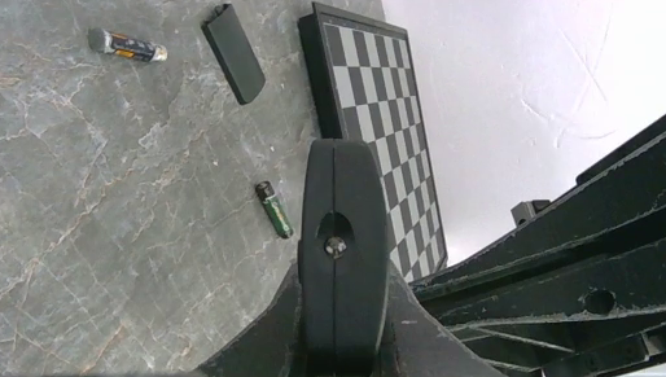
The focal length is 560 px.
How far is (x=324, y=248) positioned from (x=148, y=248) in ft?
0.653

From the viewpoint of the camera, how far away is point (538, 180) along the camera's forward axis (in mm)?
746

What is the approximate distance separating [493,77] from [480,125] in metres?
0.065

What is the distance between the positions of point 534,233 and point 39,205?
0.601ft

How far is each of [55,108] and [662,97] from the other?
2.263ft

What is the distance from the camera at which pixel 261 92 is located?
38.1 cm

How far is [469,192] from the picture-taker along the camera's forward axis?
77.8 cm

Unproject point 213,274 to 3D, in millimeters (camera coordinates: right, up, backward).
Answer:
(-66, -47, -310)

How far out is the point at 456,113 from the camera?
0.757 m

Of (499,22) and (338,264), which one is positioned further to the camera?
(499,22)

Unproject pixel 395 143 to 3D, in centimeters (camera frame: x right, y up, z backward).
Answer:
(6.8, 4.8, -60.4)

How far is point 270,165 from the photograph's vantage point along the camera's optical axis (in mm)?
388

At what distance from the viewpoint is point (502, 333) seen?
19.7 cm

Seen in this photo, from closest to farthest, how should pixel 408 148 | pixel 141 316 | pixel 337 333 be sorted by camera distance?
pixel 337 333, pixel 141 316, pixel 408 148

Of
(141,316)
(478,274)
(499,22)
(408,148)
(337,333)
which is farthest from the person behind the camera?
(499,22)

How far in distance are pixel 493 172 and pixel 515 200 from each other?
0.048 m

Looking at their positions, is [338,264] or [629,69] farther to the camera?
[629,69]

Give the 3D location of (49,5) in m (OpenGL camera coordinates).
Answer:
(-0.117, 0.076, -0.237)

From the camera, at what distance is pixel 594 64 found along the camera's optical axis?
2.268 feet

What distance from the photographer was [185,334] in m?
0.283

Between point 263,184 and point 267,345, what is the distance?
28.1 centimetres

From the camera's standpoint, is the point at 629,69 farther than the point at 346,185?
Yes

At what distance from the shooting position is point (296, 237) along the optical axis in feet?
1.337
